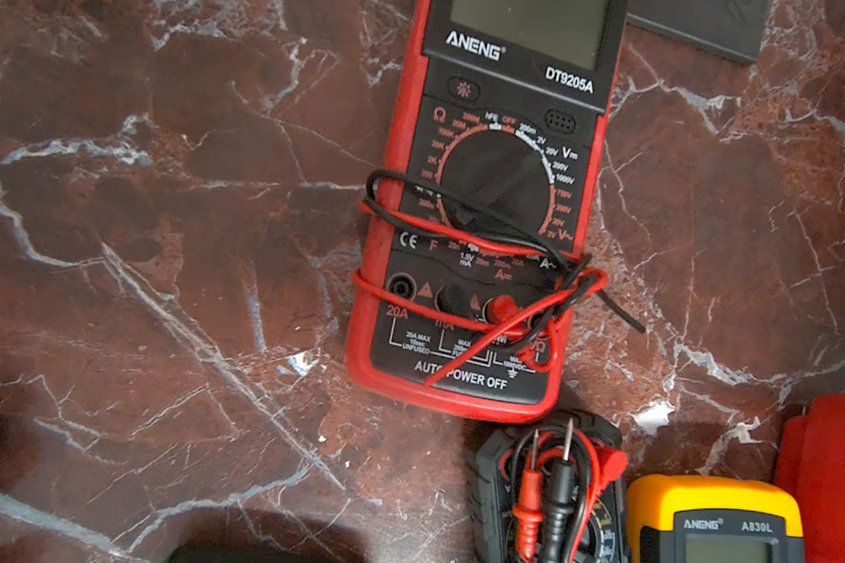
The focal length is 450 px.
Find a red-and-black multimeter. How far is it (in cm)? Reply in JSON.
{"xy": [519, 13], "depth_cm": 17.6}
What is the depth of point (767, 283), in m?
0.233
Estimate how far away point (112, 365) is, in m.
0.186
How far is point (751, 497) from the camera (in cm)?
19.6
